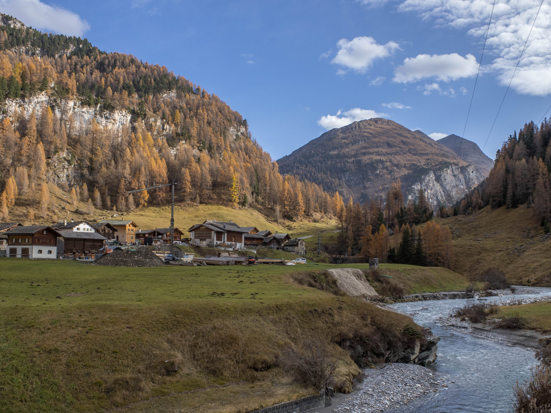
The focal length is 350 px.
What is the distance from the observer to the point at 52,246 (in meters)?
63.0

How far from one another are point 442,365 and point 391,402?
9417 mm

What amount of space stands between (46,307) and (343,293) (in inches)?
1430

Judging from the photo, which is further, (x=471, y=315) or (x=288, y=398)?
(x=471, y=315)

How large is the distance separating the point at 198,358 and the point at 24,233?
5551 cm

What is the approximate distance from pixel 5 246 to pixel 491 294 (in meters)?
94.1

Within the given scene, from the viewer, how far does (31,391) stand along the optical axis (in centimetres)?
1525

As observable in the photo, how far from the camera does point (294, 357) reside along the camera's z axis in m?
21.2

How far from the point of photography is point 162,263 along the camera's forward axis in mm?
58200

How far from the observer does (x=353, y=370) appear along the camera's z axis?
934 inches

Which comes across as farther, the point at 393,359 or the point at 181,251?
the point at 181,251

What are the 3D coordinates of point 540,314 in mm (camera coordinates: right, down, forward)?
(27352, 11261, 36769)

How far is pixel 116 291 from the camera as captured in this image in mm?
31441

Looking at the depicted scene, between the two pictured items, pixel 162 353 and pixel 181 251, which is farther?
pixel 181 251

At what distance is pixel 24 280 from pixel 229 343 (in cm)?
2716

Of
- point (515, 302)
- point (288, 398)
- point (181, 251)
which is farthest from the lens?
point (181, 251)

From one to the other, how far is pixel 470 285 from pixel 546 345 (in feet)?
153

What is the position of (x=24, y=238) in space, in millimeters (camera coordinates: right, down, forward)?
(-44256, 5756, 61146)

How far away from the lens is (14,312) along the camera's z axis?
21.1m

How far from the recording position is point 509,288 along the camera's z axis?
70222mm

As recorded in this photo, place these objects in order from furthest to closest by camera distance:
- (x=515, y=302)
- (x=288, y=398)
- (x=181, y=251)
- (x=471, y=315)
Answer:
(x=181, y=251) > (x=515, y=302) > (x=471, y=315) > (x=288, y=398)

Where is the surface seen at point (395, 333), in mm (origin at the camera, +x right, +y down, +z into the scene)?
(9827, 10440, 28976)

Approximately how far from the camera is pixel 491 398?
20.4m
